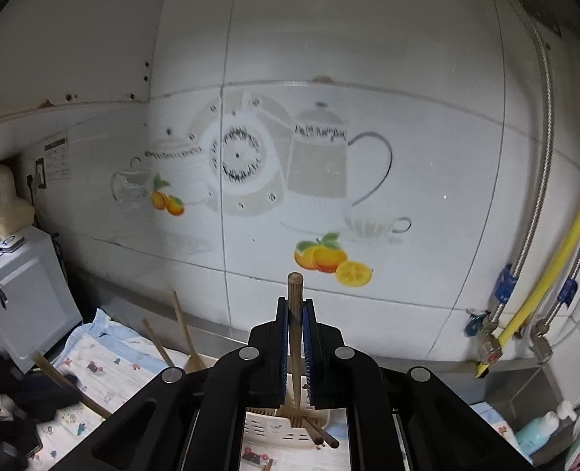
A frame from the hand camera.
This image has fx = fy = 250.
Which object has the greater depth, pixel [228, 289] or pixel [335, 287]?
=> pixel [228, 289]
how far behind pixel [347, 161], depth-wise, is pixel [176, 199]? Report lengths in centimetres. No need to be exact. Just the number.
=> 7
If you measured from the camera, how much farther would pixel [132, 346] be than pixel [252, 157]? Report lengths in centimetres. No need to be exact. Just the number.
=> 15
Pixel [412, 64] closer than 10 cm to the lens? Reply YES or NO.
=> NO
